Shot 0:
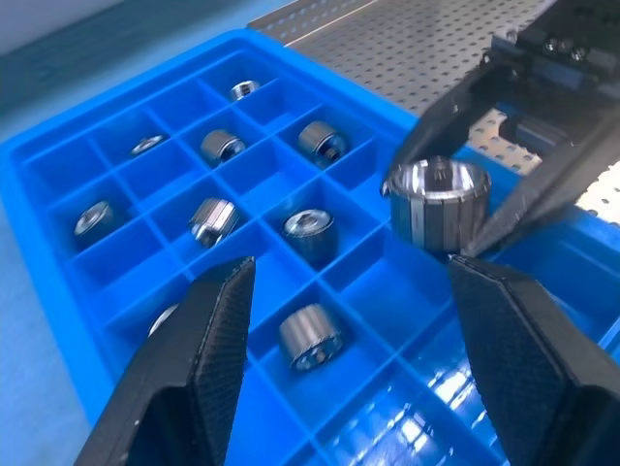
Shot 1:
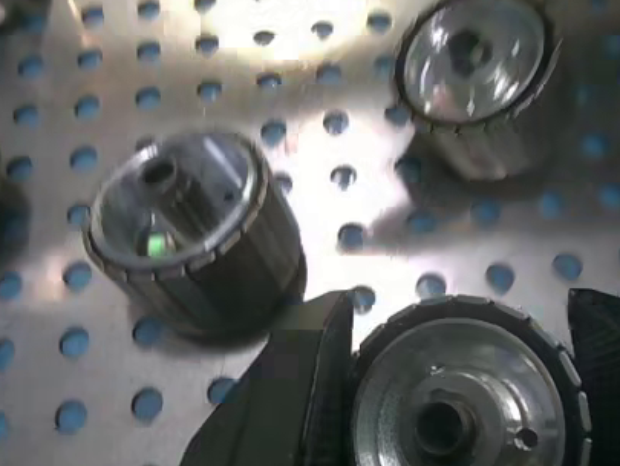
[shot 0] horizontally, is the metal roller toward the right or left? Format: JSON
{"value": "right"}
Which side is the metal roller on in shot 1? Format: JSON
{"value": "left"}
